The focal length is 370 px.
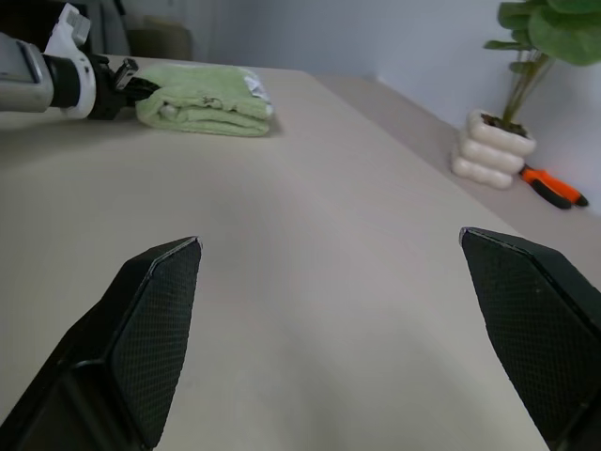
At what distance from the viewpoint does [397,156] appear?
1.750ft

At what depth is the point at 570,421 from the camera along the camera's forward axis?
61mm

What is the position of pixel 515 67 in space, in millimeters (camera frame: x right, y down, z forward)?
(313, -226, 525)

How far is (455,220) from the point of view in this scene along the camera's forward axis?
42.5 centimetres

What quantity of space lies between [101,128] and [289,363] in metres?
0.342

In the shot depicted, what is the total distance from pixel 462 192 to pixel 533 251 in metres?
0.452

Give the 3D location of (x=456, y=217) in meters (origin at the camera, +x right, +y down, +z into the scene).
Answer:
(0.187, -0.009, 0.430)

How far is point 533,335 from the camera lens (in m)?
0.071

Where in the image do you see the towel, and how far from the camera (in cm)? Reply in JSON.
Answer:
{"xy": [203, 98], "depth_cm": 43.5}

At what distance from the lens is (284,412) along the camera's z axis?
0.201 m

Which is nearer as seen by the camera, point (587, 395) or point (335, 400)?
point (587, 395)

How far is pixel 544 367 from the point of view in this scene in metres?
0.068

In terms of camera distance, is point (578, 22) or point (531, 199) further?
point (531, 199)

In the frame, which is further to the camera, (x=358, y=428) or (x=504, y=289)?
(x=358, y=428)

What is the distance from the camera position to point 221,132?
462mm

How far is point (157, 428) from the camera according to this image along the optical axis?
0.228 feet

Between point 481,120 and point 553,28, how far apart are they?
0.134 m

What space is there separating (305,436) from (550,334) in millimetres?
162
